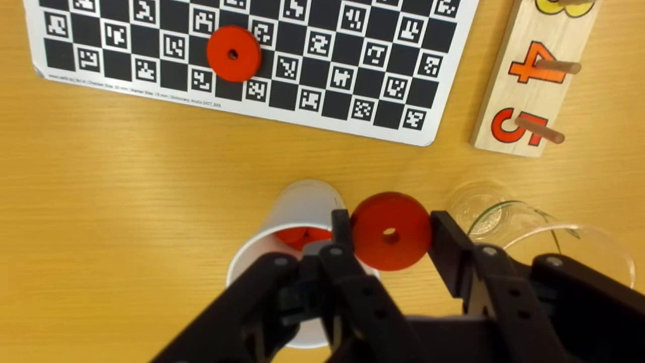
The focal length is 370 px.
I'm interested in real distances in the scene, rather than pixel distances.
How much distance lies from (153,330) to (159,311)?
25 mm

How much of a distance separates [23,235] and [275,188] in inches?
8.90

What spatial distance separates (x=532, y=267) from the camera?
0.396 feet

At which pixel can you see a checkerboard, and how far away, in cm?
[347,96], 27.3 cm

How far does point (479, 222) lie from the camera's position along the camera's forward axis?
253 millimetres

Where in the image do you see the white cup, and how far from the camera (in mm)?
(312,204), 237 mm

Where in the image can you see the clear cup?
(534, 229)

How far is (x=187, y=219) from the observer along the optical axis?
31.8cm

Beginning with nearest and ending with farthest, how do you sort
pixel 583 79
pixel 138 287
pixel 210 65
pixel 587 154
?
1. pixel 210 65
2. pixel 583 79
3. pixel 587 154
4. pixel 138 287

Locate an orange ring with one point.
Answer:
[391, 219]

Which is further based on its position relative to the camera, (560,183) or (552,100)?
(560,183)

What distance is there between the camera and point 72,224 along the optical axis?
32.0 centimetres

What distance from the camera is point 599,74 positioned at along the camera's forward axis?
27.4cm

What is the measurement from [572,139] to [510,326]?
269 millimetres

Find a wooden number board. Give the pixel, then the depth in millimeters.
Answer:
[529, 98], 271 millimeters

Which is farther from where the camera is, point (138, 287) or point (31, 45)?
point (138, 287)

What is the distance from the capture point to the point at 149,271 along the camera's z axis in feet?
1.107

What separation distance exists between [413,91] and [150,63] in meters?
0.191

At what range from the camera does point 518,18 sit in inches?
9.89

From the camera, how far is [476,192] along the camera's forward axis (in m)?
0.308

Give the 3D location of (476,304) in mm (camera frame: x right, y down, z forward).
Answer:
(45, 36, 110)

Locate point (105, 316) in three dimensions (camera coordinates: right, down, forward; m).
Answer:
(-0.210, 0.128, 0.357)
